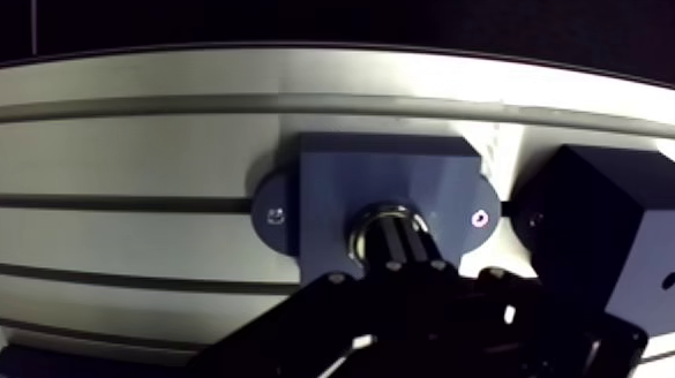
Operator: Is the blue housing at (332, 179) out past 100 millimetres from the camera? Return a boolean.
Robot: true
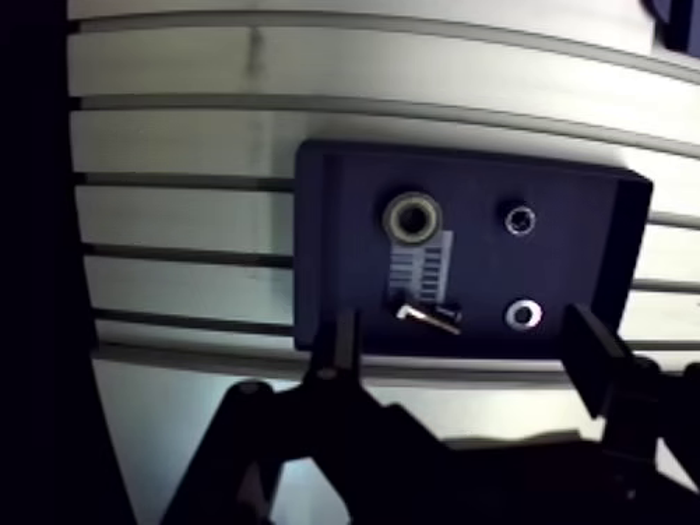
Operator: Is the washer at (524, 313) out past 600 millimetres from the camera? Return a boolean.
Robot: false
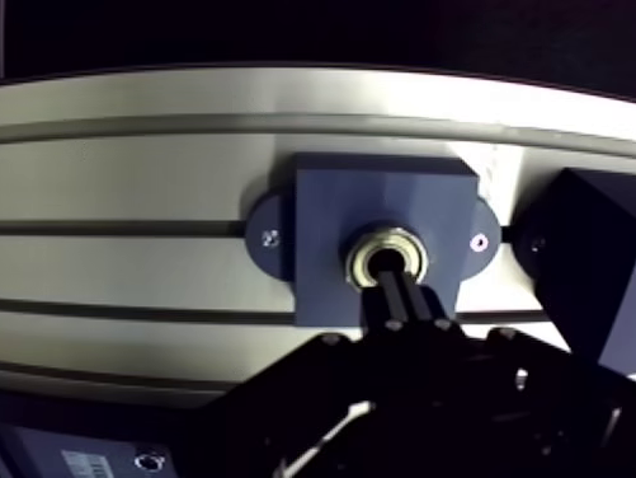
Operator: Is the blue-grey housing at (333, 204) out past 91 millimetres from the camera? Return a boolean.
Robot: true
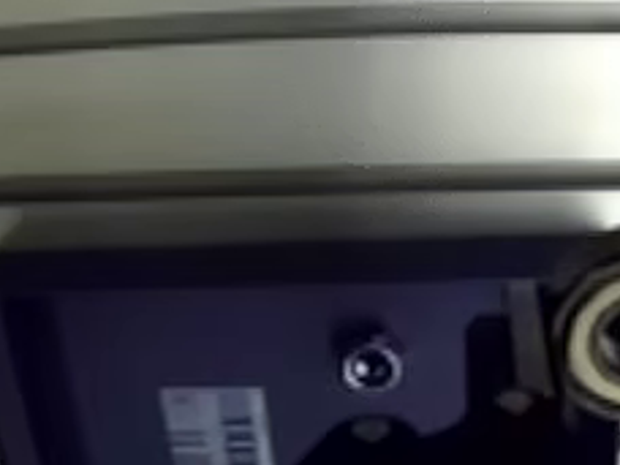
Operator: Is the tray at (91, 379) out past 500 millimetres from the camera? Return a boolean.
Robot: false
